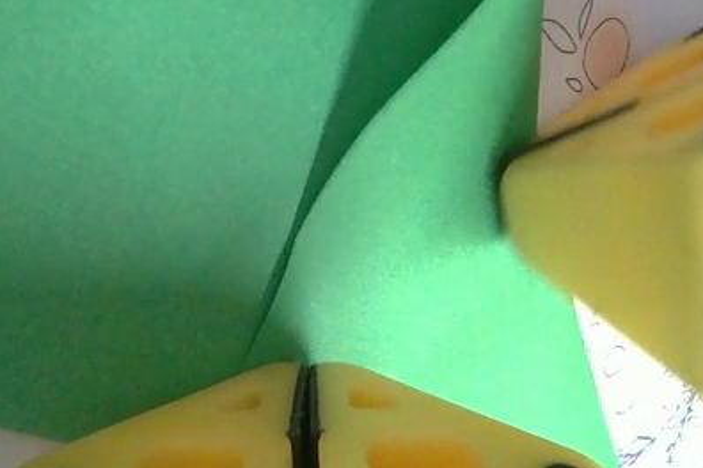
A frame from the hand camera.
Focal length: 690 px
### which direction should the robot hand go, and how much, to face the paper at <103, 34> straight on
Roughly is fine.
For the TCP to aim directly at the paper at <103, 34>, the required in-plane correction is 22 mm to the left and 49 mm up.

